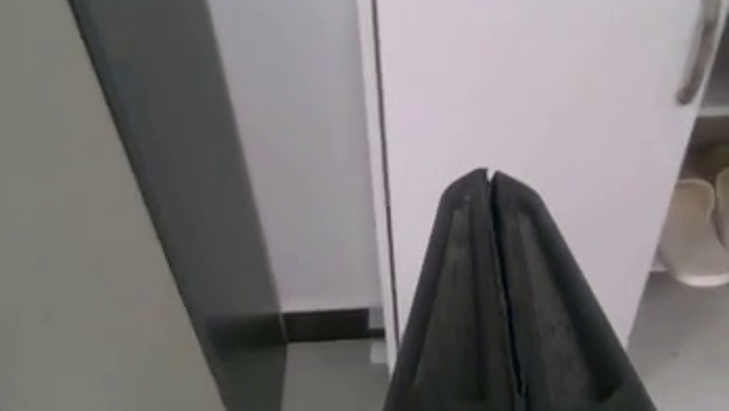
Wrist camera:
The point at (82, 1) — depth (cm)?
46.7 centimetres
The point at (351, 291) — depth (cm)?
110.8 centimetres
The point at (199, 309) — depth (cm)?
68.0 centimetres
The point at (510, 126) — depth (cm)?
52.9 centimetres
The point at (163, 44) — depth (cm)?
60.9 centimetres
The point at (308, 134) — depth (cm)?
90.0 centimetres
